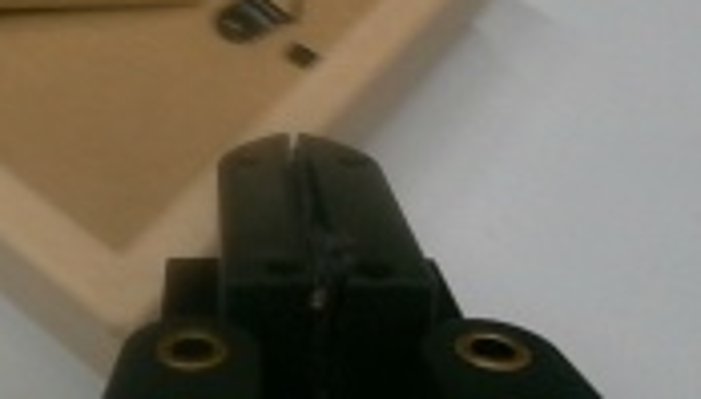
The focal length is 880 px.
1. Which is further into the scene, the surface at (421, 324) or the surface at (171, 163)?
The surface at (171, 163)
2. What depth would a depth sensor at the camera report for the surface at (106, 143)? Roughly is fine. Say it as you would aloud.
One hundred thirty-seven millimetres
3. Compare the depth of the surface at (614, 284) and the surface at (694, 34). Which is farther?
The surface at (694, 34)
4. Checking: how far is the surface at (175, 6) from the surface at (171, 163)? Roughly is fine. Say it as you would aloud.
Thirty-six millimetres
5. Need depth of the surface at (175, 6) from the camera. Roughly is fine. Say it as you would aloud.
One hundred fifty-six millimetres
